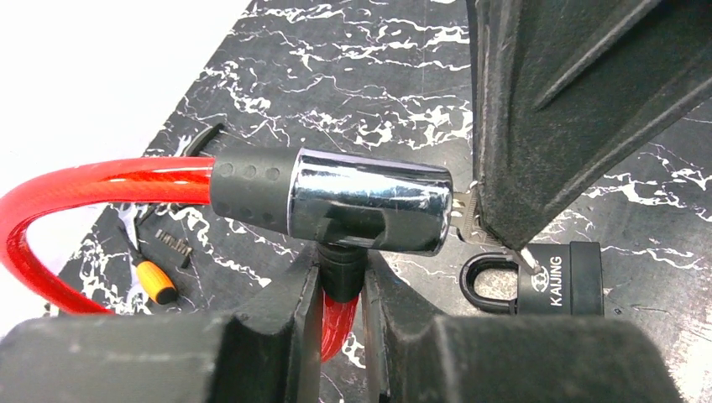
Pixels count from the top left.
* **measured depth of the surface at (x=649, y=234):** 0.238 m.
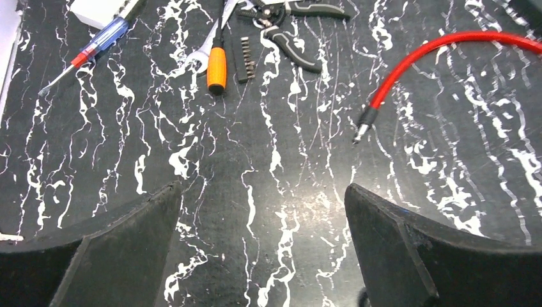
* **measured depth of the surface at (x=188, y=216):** 0.341 m.
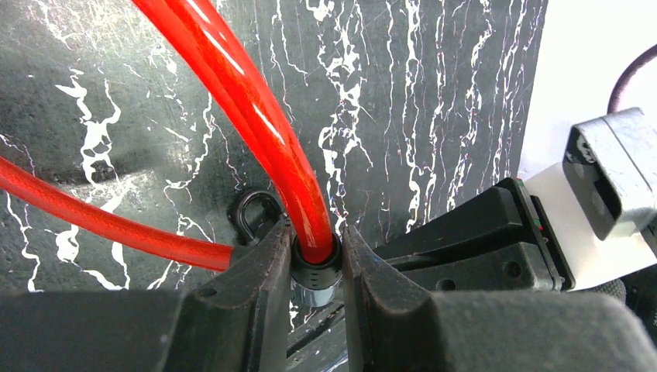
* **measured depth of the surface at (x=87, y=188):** 0.205 m.
